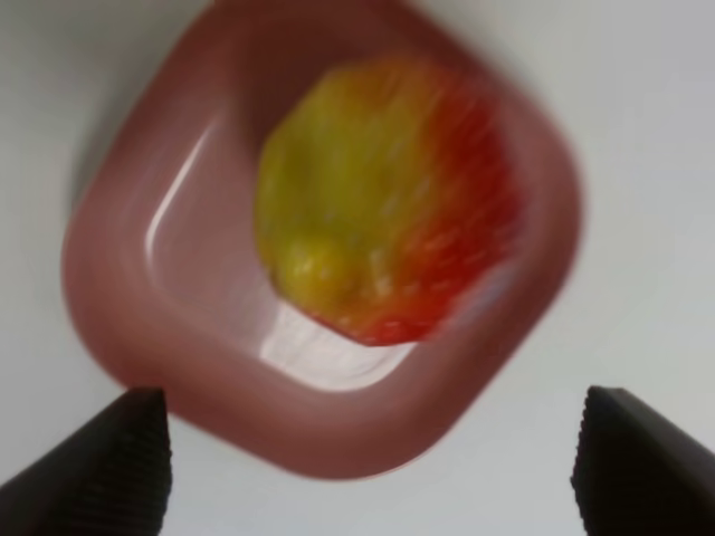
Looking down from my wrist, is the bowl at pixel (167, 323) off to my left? yep
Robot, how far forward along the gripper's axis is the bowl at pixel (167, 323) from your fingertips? 8.8 centimetres
